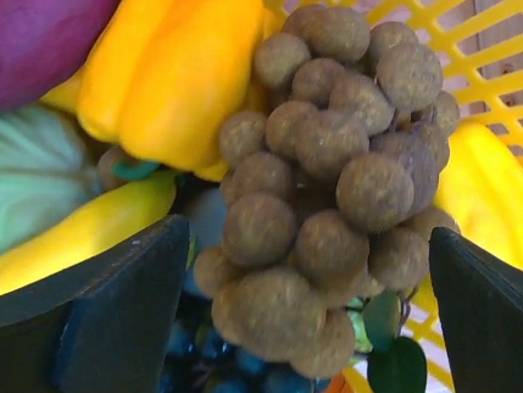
whats the distance gripper tips -> the fruit located at (289, 392)
Answer in mm.
Answer:
67 mm
